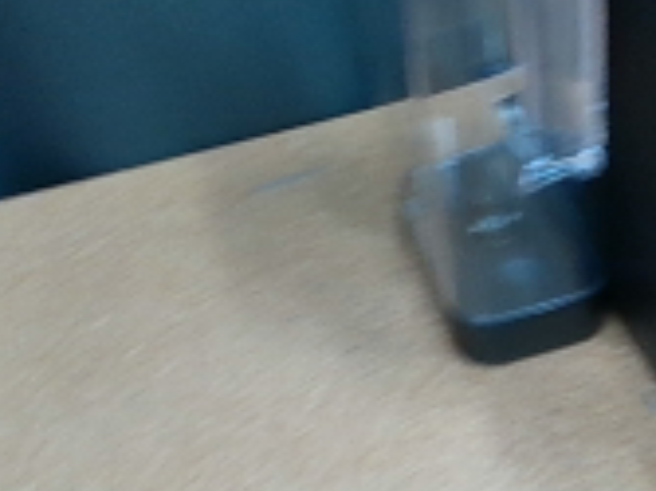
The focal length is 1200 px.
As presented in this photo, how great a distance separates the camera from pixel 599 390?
54.2cm

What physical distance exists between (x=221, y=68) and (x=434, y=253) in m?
0.203

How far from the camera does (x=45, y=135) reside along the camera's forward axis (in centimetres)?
69.1

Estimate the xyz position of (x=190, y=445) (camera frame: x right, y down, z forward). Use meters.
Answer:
(-0.061, 0.090, 0.554)

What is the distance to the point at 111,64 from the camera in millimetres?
666

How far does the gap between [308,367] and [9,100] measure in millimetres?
236

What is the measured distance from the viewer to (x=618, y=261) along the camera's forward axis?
1.753 feet

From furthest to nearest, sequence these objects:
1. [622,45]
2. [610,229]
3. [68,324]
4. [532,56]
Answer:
1. [68,324]
2. [610,229]
3. [622,45]
4. [532,56]

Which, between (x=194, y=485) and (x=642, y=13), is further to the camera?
(x=194, y=485)

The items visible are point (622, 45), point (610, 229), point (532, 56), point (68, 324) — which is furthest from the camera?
point (68, 324)

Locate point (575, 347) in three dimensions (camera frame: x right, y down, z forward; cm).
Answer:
(11.5, 4.8, 56.0)

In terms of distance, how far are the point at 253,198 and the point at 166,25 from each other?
10.6 cm

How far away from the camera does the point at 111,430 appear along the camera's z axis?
56.8cm

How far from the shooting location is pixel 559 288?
53.9cm

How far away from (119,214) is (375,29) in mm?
217

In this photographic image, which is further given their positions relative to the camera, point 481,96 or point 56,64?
point 56,64

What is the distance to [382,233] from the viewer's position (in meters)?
0.633

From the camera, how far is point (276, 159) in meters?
0.691

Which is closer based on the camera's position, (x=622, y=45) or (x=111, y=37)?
(x=622, y=45)

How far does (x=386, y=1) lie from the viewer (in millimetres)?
471

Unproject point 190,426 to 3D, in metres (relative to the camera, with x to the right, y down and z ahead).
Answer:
(-0.062, 0.082, 0.562)

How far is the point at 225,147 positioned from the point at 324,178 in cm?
7.0

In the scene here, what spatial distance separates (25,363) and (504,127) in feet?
0.944
